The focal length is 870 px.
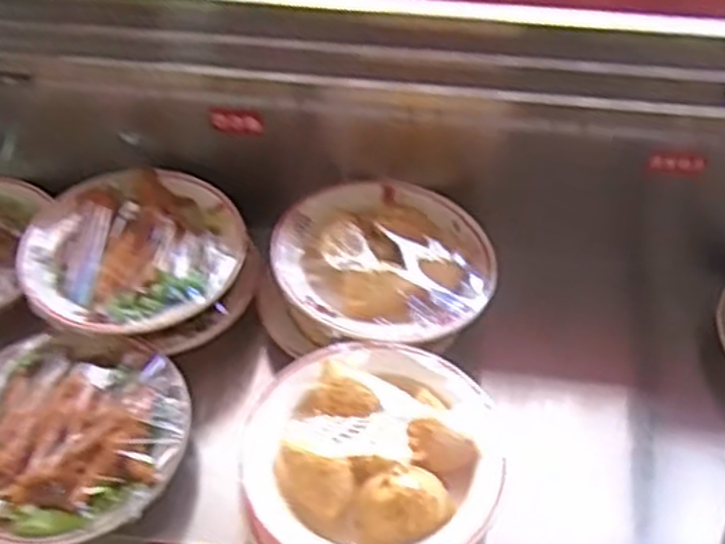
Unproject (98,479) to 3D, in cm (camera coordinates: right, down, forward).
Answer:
(-15.8, 12.4, 52.1)

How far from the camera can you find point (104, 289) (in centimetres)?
57.8

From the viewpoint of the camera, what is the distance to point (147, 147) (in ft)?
2.474

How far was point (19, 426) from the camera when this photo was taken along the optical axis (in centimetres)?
54.1

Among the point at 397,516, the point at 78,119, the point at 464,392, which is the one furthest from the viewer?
the point at 78,119

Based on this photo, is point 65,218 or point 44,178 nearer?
point 65,218

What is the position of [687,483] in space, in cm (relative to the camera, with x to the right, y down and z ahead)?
(27.8, 18.1, 73.5)

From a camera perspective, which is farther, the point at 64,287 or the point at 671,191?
the point at 671,191

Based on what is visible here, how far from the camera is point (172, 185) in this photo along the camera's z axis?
0.646 m

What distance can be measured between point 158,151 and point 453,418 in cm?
39.3

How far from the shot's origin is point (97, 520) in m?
0.514

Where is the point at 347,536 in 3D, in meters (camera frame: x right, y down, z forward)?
(-0.008, 0.146, 0.479)

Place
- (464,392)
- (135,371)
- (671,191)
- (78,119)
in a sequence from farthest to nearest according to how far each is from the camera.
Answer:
1. (671,191)
2. (78,119)
3. (135,371)
4. (464,392)

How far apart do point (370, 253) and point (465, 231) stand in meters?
0.095

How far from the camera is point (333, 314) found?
561 mm

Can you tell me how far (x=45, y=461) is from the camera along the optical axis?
0.518 m

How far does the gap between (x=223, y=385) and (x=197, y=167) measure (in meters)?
0.226

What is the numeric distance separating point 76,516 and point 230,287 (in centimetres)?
18.3

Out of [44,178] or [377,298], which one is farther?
[44,178]

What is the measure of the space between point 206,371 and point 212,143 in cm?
23.0

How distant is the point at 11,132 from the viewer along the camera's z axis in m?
0.694

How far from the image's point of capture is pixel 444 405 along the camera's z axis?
513 millimetres

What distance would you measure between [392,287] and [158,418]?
0.171 meters
